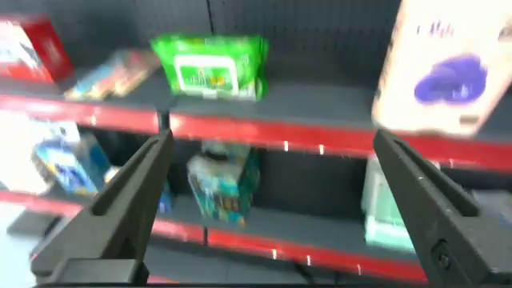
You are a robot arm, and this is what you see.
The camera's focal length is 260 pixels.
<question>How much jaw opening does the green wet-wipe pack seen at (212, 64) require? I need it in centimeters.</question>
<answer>Around 11.0 centimetres.</answer>
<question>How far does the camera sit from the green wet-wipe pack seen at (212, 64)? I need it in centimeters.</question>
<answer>Around 45.7 centimetres.</answer>
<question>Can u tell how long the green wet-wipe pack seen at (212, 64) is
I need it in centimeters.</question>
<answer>Around 18.0 centimetres.</answer>
